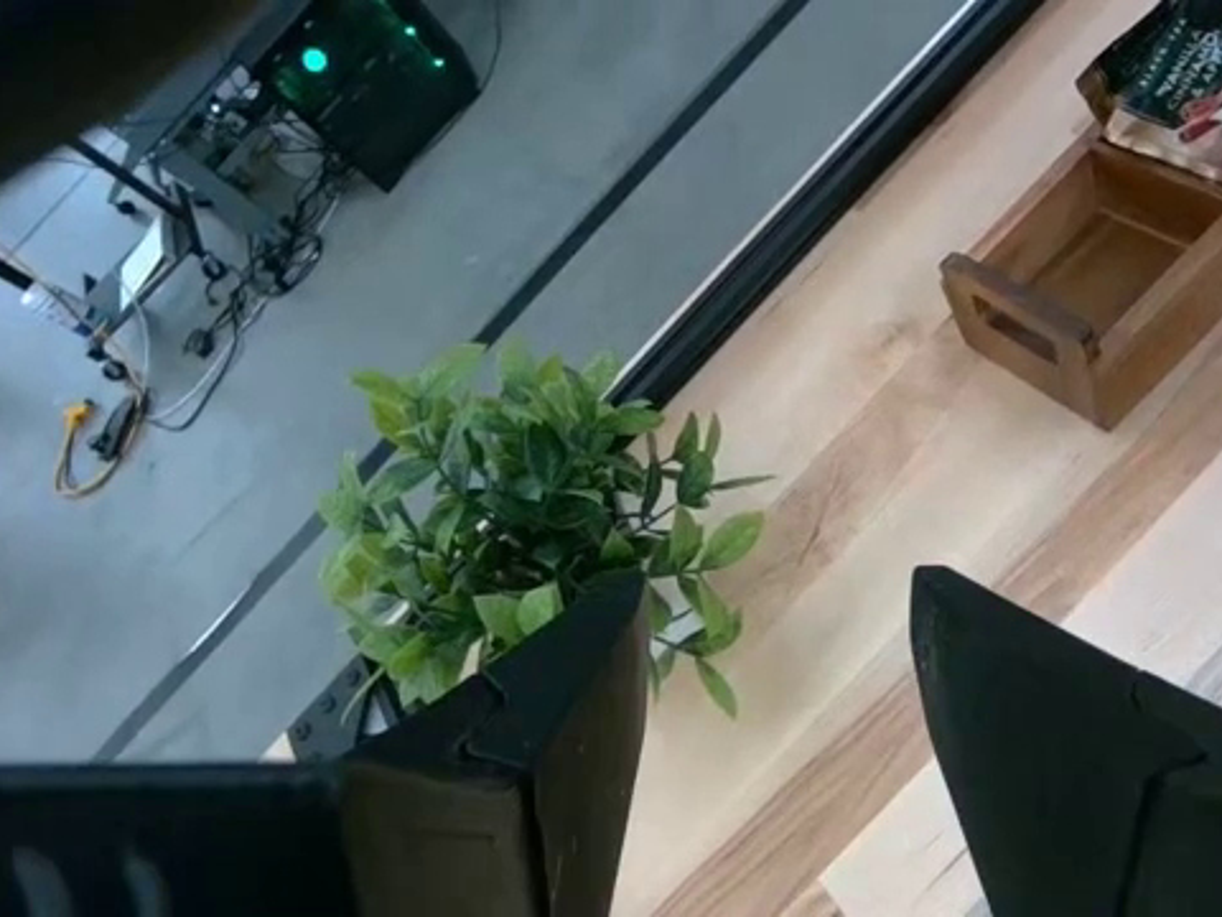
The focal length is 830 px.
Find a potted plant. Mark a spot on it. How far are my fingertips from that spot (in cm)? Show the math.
Where the fingertips would meet: at (786, 611), depth ≈ 11.0 cm
Potted plant: at (515, 505), depth ≈ 30.0 cm
Ahead = object depth - fingertip depth = 30.0 - 11.0 = 19.0 cm
Right of the fingertips ≈ -8.1 cm
Down from the fingertips ≈ -0.5 cm
Total distance = √(ahead² + right² + down²) = √(19.0² + (-8.1)² + (-0.5)²) = 20.7 cm
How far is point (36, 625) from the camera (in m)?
2.517
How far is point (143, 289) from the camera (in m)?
2.925
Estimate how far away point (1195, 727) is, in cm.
6.4
